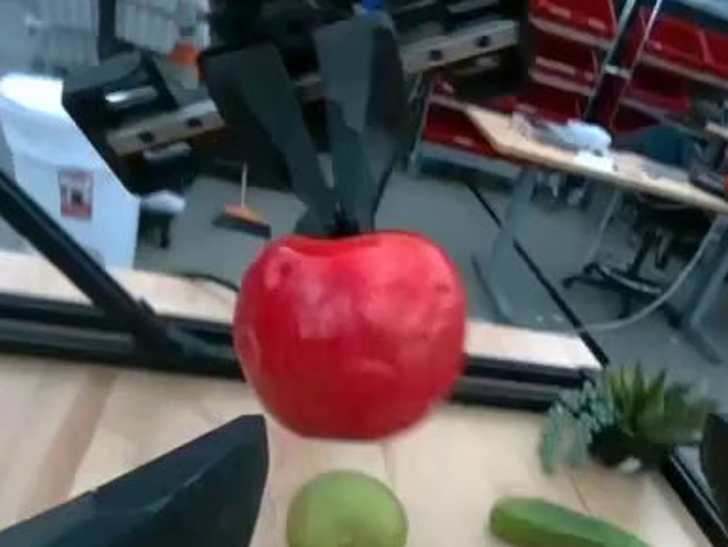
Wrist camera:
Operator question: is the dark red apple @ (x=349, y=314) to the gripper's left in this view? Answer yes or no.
Yes
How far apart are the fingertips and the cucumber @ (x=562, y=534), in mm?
401 millimeters
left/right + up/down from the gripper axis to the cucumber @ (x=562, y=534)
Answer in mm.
96 millimeters to the right, 258 millimeters down
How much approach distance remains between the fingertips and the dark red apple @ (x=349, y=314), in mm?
70 millimeters
